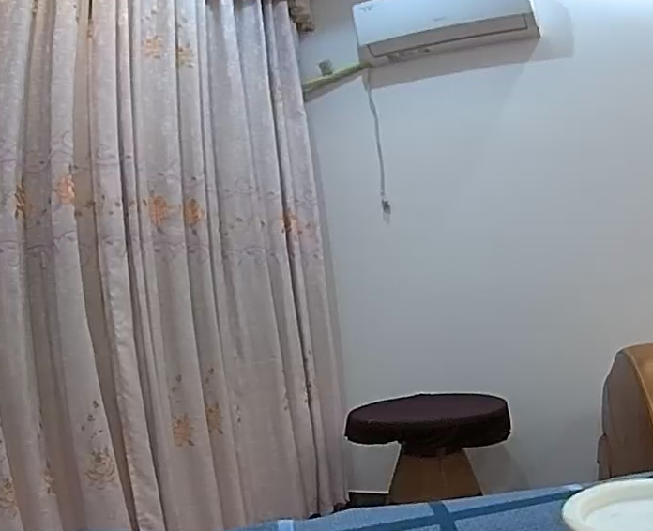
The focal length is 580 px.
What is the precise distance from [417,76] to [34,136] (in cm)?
175.1

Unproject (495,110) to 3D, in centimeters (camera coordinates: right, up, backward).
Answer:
(72.5, 72.3, -242.9)

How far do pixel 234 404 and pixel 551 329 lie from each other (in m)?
1.338

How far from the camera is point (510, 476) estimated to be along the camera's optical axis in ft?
7.609

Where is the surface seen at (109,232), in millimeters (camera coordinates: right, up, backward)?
(-596, 118, -1531)

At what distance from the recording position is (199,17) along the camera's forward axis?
2.084 meters

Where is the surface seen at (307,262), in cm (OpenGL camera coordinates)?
(-8.3, 1.5, -250.1)

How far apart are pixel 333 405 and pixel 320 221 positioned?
0.856 meters

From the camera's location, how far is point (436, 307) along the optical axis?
2.512 meters

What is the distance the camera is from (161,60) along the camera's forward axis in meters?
1.848

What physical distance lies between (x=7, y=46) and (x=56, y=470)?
1144 mm

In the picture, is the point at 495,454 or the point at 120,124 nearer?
the point at 120,124

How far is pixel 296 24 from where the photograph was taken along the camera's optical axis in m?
2.769

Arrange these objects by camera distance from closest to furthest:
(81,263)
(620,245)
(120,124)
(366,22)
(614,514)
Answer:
(614,514), (81,263), (120,124), (620,245), (366,22)

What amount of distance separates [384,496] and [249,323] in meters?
1.063

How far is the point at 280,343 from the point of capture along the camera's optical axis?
2242 millimetres

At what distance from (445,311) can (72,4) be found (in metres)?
1.908

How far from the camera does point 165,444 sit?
5.149 ft

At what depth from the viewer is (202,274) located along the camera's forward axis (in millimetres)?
1918

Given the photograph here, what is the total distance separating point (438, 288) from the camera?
98.84 inches

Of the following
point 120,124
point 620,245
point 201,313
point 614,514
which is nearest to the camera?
point 614,514

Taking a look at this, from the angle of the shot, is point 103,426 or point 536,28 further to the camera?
point 536,28

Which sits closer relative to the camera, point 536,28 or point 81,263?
point 81,263
